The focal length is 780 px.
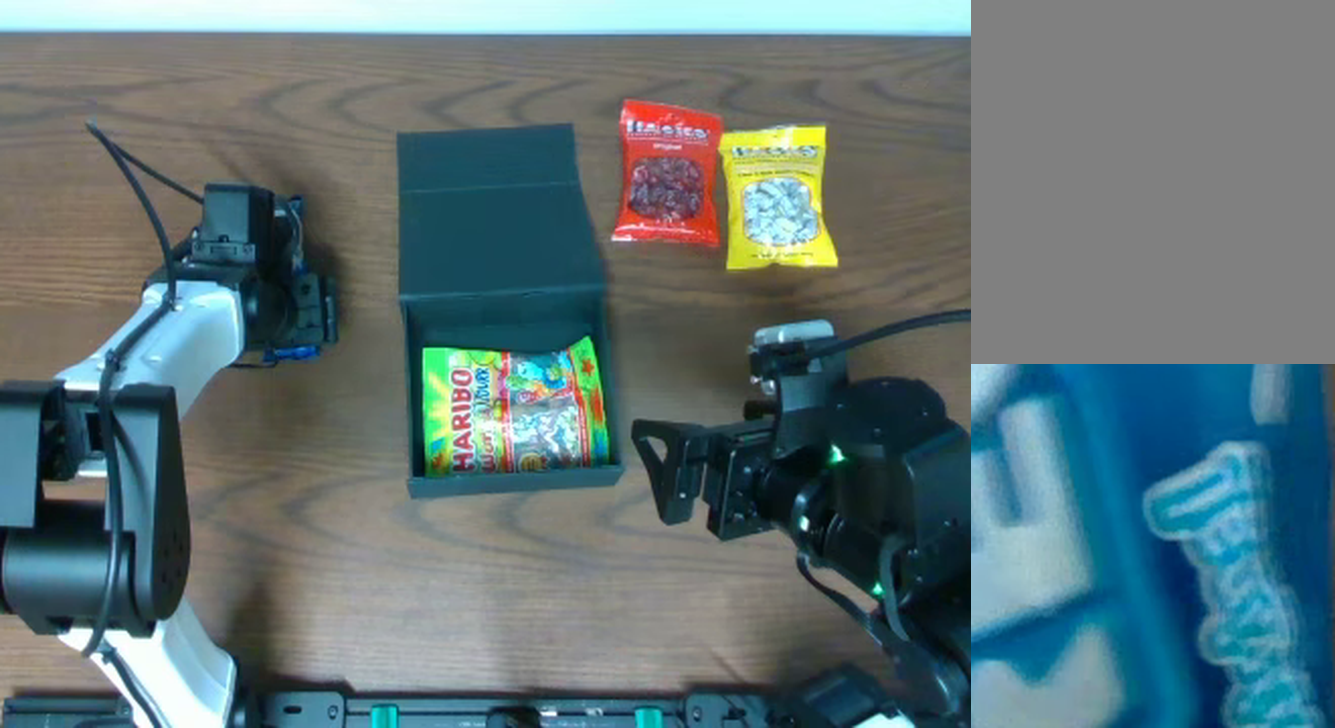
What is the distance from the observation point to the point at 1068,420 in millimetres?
57

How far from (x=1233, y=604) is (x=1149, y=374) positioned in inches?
0.73

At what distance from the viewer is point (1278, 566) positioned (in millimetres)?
61

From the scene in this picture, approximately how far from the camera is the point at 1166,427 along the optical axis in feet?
0.188

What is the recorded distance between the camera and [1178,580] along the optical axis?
0.194ft

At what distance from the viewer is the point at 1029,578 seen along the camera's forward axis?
0.059m

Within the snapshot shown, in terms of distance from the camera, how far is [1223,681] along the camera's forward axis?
2.40 inches

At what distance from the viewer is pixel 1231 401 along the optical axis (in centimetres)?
5.8

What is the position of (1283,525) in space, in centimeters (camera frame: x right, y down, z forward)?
(1.0, -0.2, 6.1)

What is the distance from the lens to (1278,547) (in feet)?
0.199

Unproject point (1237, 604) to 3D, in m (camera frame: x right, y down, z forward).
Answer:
(0.007, 0.004, 0.060)

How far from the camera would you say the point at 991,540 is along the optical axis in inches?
2.31

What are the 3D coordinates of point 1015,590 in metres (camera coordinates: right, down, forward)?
(-0.010, 0.003, 0.059)
